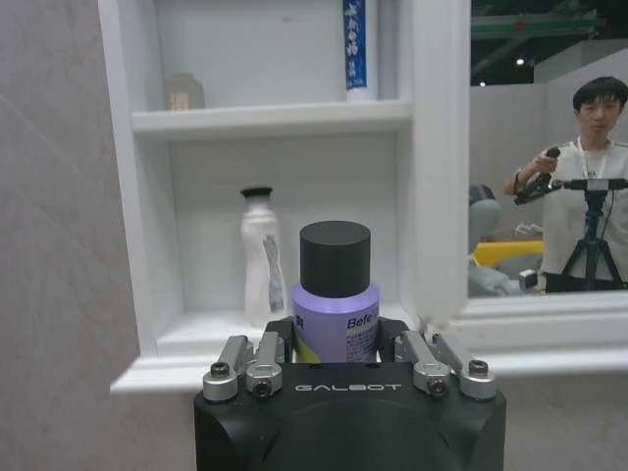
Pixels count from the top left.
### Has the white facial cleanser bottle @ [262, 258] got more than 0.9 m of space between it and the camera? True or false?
False.

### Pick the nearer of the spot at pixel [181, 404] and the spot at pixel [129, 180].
The spot at pixel [129, 180].

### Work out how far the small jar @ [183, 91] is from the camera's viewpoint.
0.382 m.

